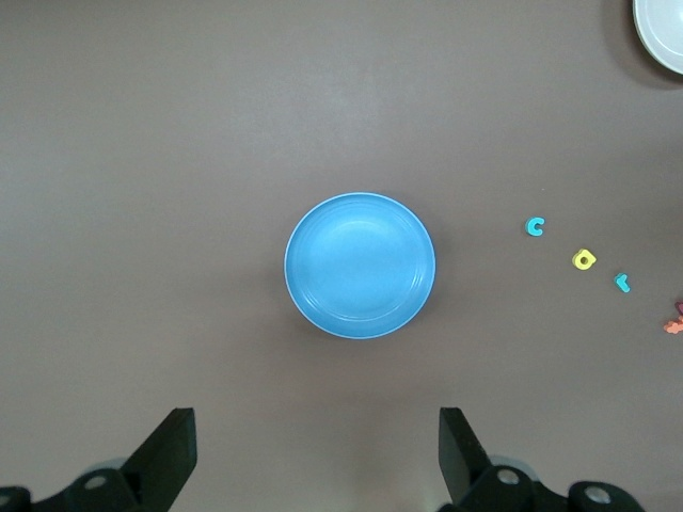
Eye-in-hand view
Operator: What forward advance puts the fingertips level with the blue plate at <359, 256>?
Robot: approximately 15.6 inches
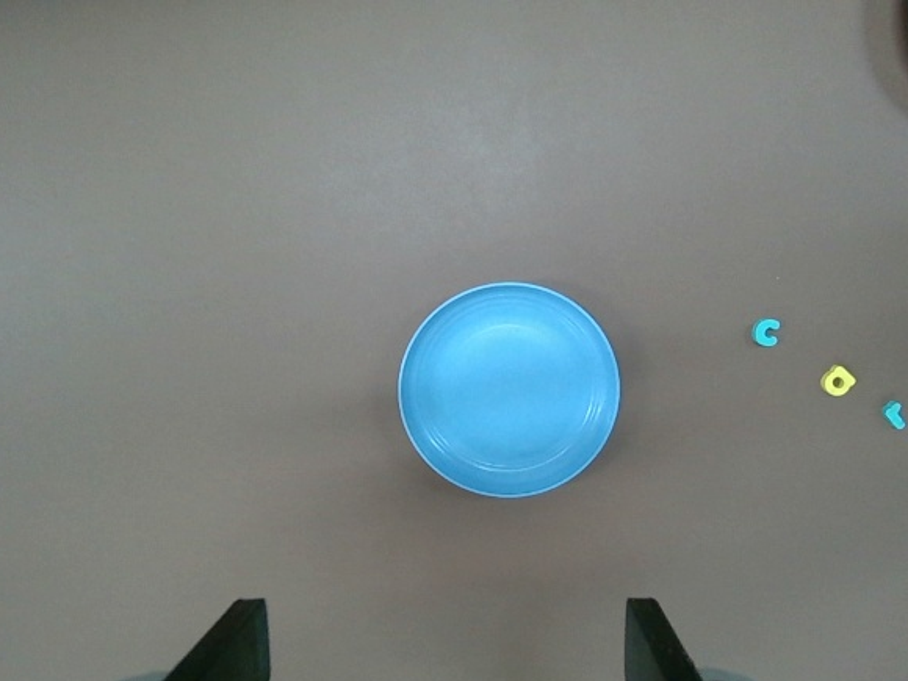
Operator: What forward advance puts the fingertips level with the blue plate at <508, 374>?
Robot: approximately 15.6 inches
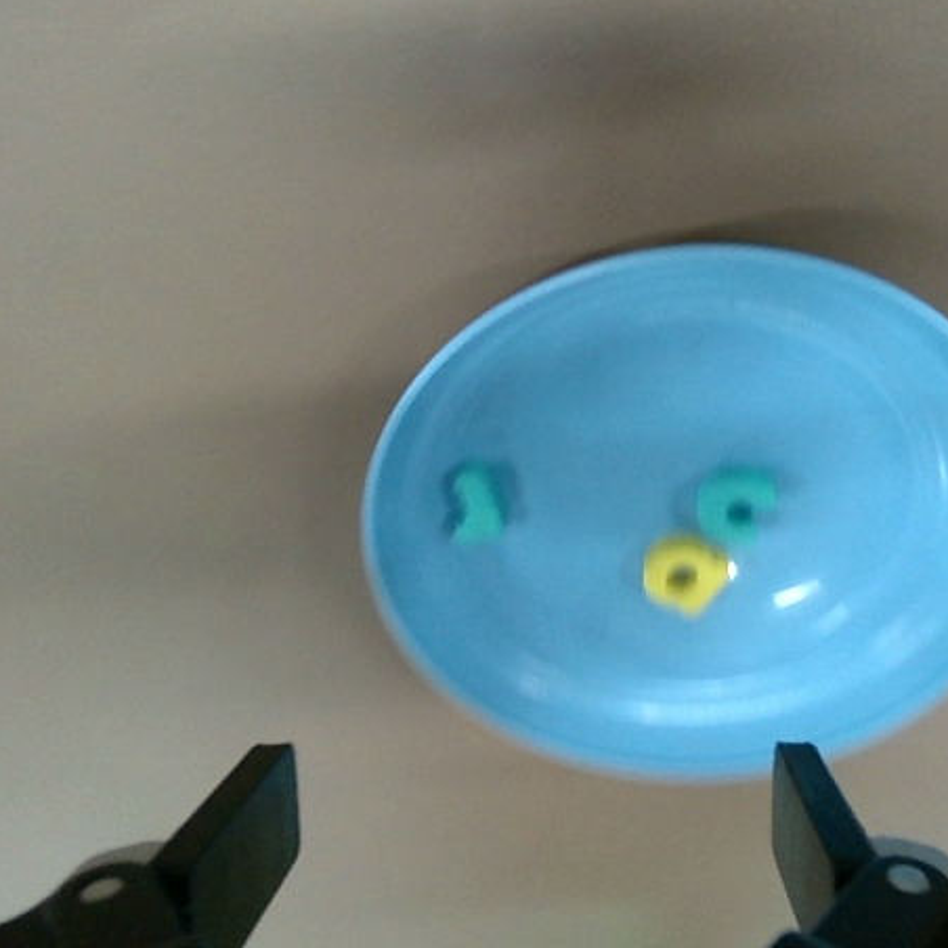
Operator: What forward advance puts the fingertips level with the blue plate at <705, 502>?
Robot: approximately 3.4 inches
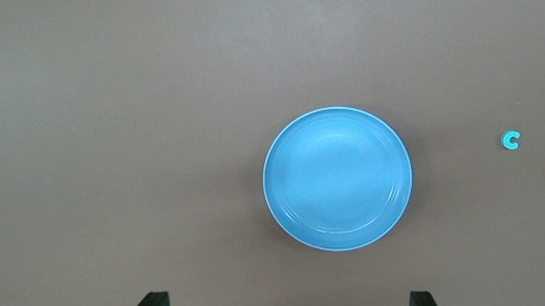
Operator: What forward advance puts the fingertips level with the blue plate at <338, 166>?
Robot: approximately 15.3 inches
